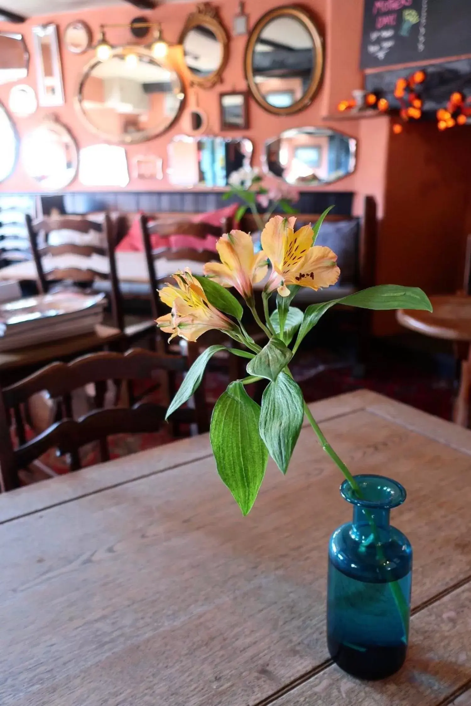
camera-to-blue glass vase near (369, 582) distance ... 0.57 m
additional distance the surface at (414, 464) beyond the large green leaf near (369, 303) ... 0.24 m
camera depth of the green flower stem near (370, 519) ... 0.57 m
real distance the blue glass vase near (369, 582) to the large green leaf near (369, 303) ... 0.20 m
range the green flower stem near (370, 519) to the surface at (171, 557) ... 0.19 m
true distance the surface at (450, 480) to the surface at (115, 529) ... 0.32 m
